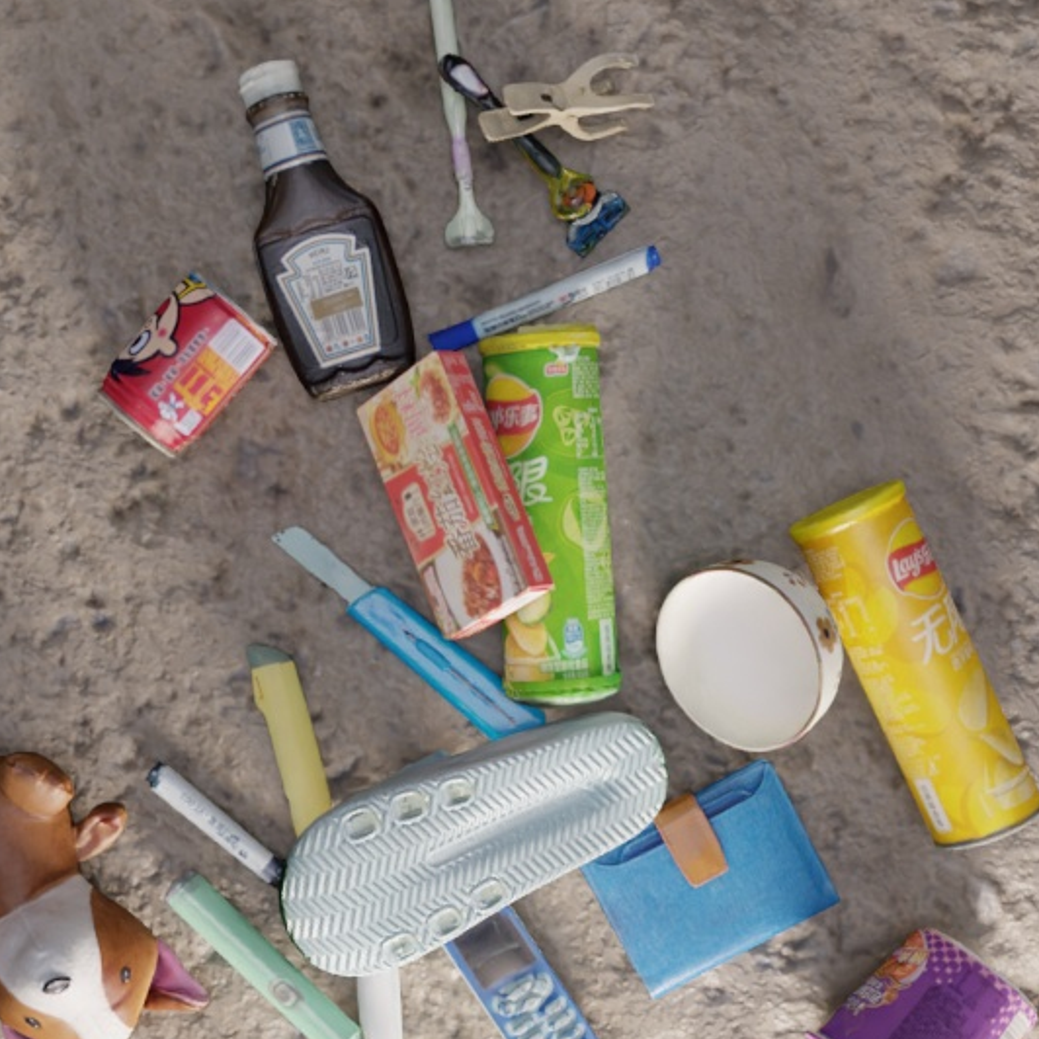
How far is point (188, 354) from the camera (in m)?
1.017
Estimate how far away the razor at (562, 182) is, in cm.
105.5
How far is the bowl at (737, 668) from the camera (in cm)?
105.2
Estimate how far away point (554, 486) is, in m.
1.017
